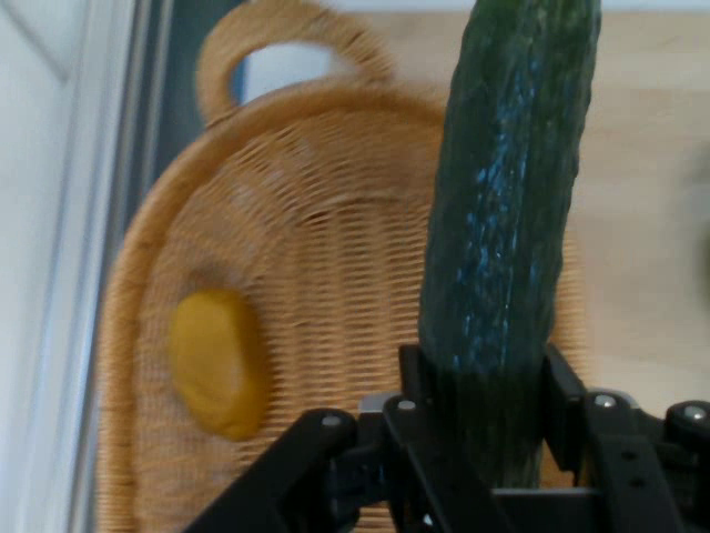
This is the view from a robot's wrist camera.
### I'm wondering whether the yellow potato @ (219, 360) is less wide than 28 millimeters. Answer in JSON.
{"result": false}

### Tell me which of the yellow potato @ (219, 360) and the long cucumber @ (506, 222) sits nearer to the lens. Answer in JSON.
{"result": "long cucumber"}

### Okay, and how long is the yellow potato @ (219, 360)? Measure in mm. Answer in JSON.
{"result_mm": 90}

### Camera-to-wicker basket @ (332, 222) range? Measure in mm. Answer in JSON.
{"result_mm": 421}

